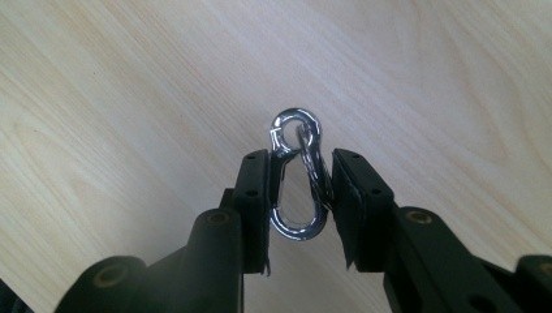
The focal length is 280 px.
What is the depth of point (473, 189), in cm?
14.2
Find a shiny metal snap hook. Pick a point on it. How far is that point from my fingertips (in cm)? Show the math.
Where the fingertips would meet: at (297, 172), depth: about 11.2 cm
Shiny metal snap hook: at (296, 231), depth: about 9.4 cm
Forward = object depth - fingertip depth = 9.4 - 11.2 = -1.8 cm
Right of the fingertips: about -0.2 cm
Down from the fingertips: about 1.8 cm
Total distance = sqrt(forward^2 + right^2 + down^2) = sqrt((-1.8)^2 + (-0.2)^2 + 1.8^2) = 2.6 cm
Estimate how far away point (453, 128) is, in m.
0.140
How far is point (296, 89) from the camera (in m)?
0.142
